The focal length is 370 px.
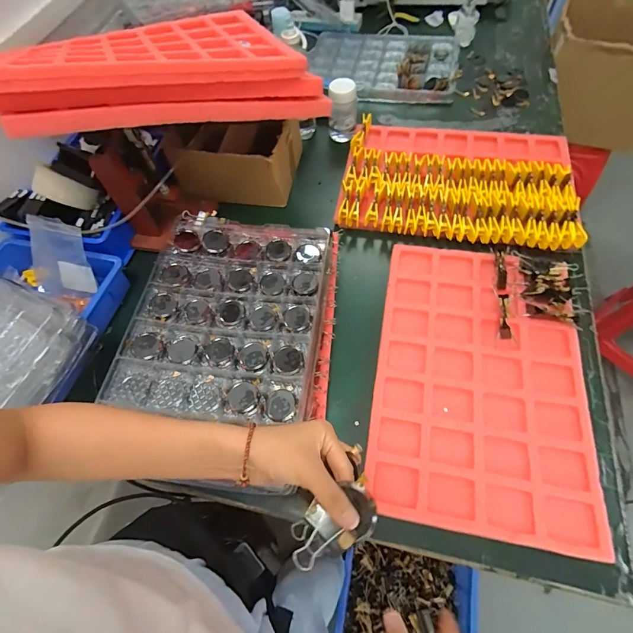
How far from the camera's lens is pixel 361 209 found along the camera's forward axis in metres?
0.872

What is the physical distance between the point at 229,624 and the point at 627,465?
1448mm

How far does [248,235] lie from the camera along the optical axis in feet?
2.288

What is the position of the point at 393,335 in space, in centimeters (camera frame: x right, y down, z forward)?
(14.1, 3.4, 67.2)

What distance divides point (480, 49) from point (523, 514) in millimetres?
1343

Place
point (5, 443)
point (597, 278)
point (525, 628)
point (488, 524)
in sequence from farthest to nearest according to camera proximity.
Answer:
point (597, 278), point (525, 628), point (488, 524), point (5, 443)

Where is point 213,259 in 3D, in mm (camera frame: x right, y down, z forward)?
(-189, -104, 677)

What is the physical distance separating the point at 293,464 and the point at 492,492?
0.379 m

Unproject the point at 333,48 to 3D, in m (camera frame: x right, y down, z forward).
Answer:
(0.057, -0.875, 1.205)

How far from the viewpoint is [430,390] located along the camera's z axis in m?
0.616

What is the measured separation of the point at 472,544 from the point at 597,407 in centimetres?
30.6

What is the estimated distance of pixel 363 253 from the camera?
2.700 feet

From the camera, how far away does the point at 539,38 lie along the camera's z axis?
116.6 centimetres

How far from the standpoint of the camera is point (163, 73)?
527 mm

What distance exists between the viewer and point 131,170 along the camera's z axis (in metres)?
0.718

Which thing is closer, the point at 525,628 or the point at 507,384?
the point at 507,384

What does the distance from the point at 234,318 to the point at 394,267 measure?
339 mm

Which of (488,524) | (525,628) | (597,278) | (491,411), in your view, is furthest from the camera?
(597,278)

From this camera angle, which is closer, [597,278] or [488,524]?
[488,524]

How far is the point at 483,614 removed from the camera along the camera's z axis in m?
1.110

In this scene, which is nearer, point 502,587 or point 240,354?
point 240,354

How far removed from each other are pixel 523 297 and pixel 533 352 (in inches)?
4.25

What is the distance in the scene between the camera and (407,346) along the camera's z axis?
0.659m
